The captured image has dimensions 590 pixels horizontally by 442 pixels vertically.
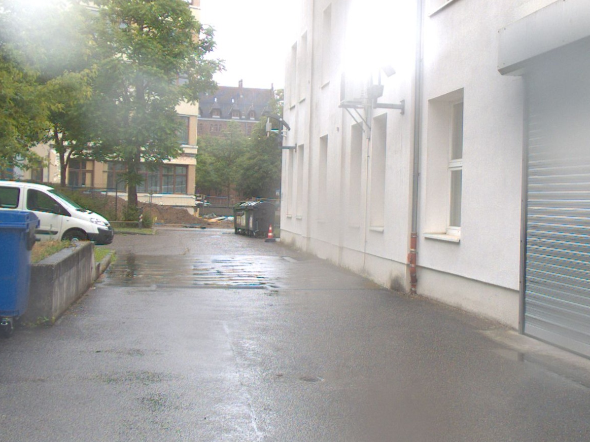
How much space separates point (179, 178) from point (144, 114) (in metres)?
34.6

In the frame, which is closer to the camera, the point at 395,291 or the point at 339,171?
the point at 395,291

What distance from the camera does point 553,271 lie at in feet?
32.0

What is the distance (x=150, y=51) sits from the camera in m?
38.8

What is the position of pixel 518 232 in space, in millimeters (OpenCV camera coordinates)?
(2927, 151, 10682)

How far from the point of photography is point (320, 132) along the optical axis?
23.4 meters

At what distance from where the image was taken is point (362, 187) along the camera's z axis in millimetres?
18400

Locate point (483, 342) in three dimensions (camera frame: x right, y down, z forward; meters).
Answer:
(2.26, 1.38, 9.77)

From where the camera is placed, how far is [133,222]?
4120 centimetres

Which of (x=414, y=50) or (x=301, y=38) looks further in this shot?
(x=301, y=38)

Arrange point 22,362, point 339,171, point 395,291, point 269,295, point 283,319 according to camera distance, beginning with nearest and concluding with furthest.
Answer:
1. point 22,362
2. point 283,319
3. point 269,295
4. point 395,291
5. point 339,171

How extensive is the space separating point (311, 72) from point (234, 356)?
17.1m

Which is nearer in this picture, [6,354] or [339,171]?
[6,354]

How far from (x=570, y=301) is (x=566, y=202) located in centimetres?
108

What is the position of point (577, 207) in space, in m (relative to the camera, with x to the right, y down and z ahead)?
(3.19, -0.15, 9.17)

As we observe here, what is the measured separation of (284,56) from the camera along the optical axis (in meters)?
30.5

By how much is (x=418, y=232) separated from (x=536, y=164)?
4.68 metres

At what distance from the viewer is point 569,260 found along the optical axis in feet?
30.8

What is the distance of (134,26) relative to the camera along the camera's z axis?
3883 cm

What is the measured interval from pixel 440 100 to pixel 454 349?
5991mm

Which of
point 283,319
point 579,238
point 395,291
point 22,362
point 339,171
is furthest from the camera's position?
point 339,171

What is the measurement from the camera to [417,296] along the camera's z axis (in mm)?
14501

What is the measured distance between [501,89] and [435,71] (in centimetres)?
296
